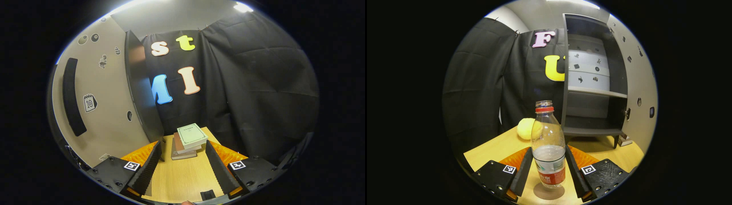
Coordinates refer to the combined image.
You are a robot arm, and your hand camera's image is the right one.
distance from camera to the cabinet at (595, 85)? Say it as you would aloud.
sixty-four centimetres
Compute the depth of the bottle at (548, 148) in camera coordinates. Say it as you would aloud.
twelve centimetres
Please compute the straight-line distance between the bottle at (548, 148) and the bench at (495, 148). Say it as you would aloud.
forty-seven centimetres
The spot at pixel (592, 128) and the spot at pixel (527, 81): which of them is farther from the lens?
the spot at pixel (527, 81)
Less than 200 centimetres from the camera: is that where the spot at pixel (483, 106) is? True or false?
true
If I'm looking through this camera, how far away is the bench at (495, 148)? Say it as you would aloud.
forty centimetres
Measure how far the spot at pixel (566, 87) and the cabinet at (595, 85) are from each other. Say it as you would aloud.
thirty-nine centimetres
